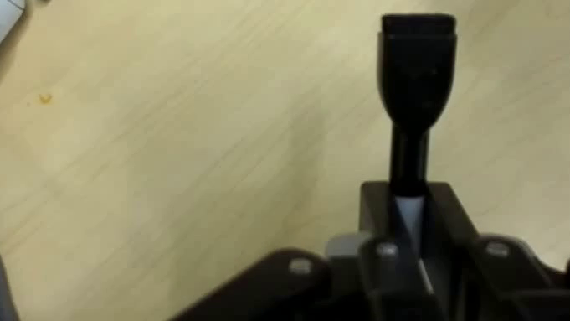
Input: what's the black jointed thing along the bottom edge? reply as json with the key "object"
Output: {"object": "robot gripper"}
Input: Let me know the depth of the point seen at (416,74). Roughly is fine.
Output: 155 millimetres.
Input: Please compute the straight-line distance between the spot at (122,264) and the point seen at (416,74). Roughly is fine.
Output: 256 millimetres or so.
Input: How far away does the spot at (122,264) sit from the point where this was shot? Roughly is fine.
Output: Roughly 361 millimetres.
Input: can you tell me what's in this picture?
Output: a black gripper is holding a black object with a wide, flat-topped end over a pale wood-grained surface.
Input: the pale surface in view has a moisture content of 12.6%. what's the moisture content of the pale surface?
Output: its moisture content is 12.6%.
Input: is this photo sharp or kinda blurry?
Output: kinda blurry and soft
